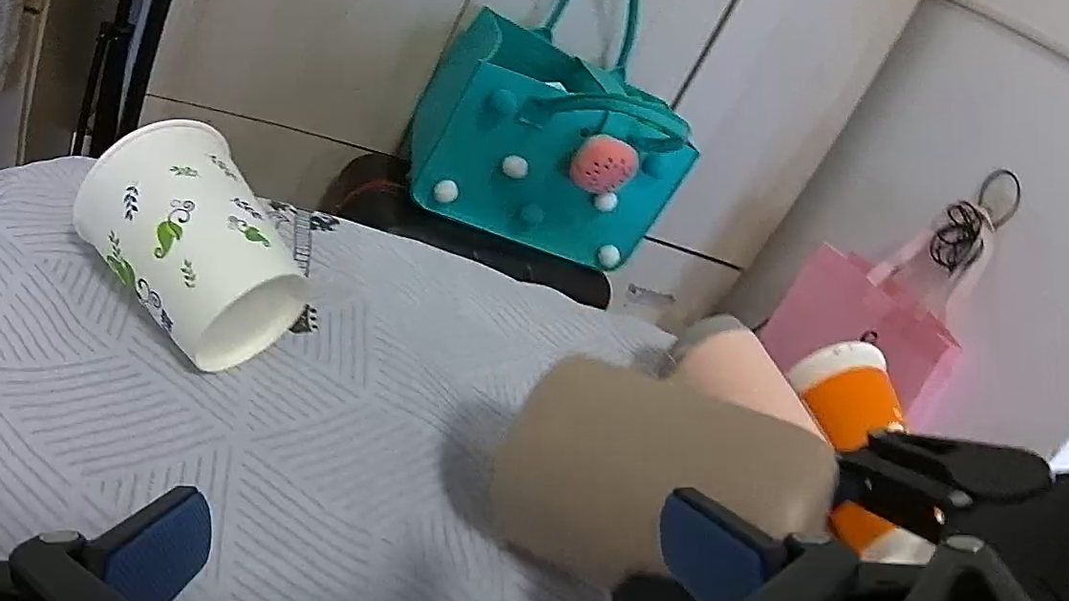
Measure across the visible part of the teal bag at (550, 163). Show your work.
Actual span ~ 31.3 cm
Edges: (503, 17), (584, 265)
Apparent span = sqrt((584 - 503)**2 + (265 - 17)**2) = 261 px
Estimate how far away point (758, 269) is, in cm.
121.2
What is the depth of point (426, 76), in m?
0.862
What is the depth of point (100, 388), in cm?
23.2
